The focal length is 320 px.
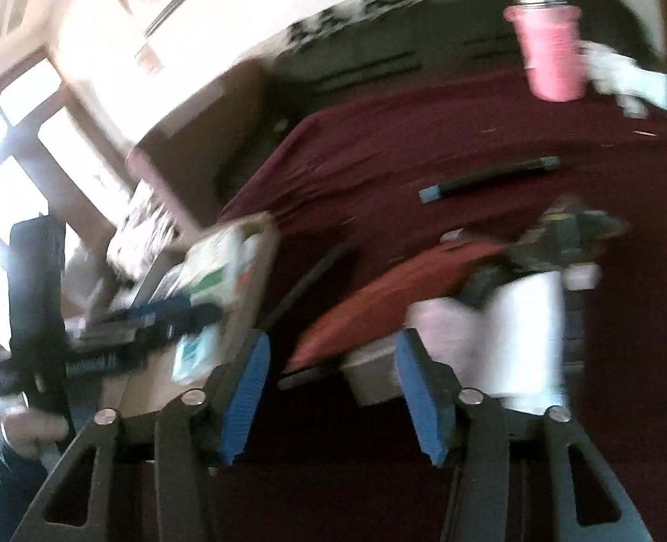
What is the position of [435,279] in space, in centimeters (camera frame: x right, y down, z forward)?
(6.8, 0.6, 20.3)

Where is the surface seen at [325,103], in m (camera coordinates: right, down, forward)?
(-0.043, -0.864, 1.472)

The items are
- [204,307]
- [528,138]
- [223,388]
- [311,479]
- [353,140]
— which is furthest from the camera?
[353,140]

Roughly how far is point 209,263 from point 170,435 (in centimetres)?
31.7

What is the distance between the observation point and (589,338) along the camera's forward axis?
0.16 meters

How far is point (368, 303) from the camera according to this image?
21.7 centimetres

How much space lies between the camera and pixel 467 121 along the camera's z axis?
387mm

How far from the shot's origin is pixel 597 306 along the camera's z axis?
0.17 metres

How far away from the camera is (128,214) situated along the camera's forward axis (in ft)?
7.73

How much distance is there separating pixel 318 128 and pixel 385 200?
33.2 centimetres

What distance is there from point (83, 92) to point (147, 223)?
208.3 cm

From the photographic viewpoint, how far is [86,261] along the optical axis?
242.2 centimetres

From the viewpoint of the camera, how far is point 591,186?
226 mm

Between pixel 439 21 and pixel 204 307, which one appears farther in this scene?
pixel 439 21

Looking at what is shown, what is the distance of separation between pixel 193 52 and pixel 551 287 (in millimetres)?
2573

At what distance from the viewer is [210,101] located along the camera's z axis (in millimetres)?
1363

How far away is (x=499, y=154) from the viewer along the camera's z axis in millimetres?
315

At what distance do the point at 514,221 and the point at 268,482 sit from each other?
1.008 feet

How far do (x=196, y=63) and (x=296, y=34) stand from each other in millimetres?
977

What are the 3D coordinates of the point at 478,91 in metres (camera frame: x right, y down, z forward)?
(0.245, -0.297, 0.425)

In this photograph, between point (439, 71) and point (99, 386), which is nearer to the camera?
point (99, 386)

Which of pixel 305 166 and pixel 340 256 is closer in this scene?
pixel 340 256

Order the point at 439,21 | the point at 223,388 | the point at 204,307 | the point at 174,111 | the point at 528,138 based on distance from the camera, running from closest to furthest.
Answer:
the point at 223,388, the point at 204,307, the point at 528,138, the point at 439,21, the point at 174,111
